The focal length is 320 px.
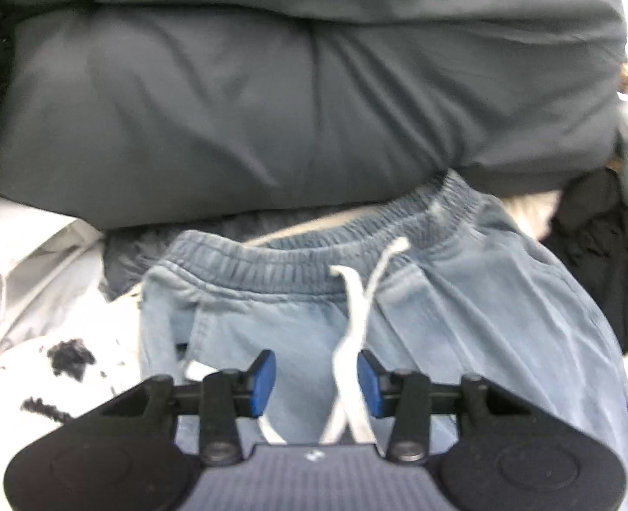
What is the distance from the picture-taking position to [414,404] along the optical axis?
0.250ft

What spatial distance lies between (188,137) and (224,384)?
17.0 centimetres

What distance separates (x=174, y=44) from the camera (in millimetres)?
152

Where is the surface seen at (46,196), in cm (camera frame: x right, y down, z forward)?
(-20.1, -4.8, 17.6)

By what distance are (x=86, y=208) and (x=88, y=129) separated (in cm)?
6.9

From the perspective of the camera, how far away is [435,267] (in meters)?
0.272

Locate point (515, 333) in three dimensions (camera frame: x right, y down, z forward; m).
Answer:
(0.193, 0.072, 0.257)

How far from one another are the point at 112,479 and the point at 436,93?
0.294 m

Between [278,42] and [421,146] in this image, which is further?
[421,146]

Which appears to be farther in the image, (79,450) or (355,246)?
(355,246)

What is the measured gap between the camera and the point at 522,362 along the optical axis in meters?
0.242

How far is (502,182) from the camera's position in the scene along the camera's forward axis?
33.3 centimetres

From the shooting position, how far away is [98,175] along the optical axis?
18.4 centimetres

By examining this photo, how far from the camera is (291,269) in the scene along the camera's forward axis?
0.260 m

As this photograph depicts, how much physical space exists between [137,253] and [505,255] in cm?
35.5

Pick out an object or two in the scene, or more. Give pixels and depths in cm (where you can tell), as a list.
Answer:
- white drawstring (356,322)
- pale grey garment (38,279)
- elastic waistband (318,258): 26.2 cm
- bulky dark grey duvet (274,120): 22.1 cm

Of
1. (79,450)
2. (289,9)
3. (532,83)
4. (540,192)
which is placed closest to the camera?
(79,450)

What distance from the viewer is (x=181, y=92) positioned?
0.576ft
